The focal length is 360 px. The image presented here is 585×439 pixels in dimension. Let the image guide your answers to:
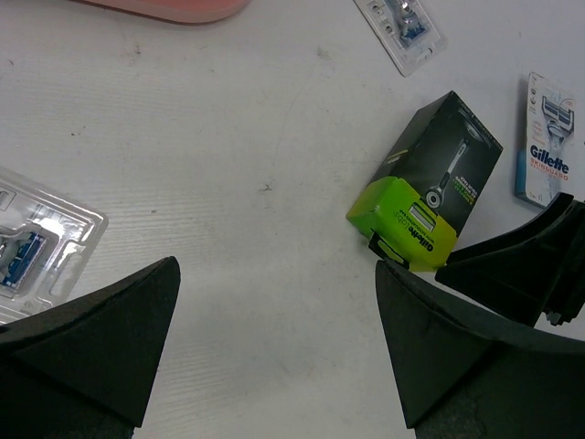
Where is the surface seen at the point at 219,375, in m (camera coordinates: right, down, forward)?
(-0.062, 0.134, 0.316)

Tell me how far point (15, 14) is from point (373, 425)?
19.41 inches

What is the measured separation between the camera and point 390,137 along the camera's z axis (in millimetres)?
424

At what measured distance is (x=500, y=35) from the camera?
20.84 inches

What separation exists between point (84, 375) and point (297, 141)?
1.053 feet

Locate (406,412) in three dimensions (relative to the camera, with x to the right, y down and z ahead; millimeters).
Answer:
(36, 59, 112)

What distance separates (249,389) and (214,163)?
210mm

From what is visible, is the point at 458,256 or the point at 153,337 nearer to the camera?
the point at 153,337

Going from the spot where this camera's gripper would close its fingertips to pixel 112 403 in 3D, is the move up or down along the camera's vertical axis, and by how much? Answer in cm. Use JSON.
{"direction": "down", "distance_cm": 3.1}

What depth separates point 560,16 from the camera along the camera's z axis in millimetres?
598

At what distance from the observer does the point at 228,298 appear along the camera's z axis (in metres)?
0.327

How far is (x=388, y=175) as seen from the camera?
1.185 feet

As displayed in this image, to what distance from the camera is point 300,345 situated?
34.8 cm

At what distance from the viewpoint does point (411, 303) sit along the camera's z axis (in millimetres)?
106

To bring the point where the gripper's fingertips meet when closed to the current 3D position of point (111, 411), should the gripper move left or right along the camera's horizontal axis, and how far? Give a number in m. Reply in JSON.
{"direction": "left", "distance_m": 0.043}

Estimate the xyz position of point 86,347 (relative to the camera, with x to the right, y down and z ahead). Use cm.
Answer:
(-4.8, 2.9, 8.3)

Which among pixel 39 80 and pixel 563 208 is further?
pixel 563 208

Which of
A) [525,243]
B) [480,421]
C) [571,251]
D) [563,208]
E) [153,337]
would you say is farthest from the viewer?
[563,208]

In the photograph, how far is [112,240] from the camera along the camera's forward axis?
0.970ft

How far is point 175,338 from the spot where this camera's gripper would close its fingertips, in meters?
0.199

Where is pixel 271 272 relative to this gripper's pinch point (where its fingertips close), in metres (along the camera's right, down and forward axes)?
(-0.014, 0.029, 0.196)

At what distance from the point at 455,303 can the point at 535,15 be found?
68.8cm

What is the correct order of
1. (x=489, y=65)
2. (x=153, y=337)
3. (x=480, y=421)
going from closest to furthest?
(x=480, y=421) → (x=153, y=337) → (x=489, y=65)

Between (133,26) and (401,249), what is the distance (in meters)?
0.326

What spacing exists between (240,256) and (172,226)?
67 mm

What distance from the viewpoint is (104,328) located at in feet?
0.298

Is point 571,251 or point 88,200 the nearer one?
point 571,251
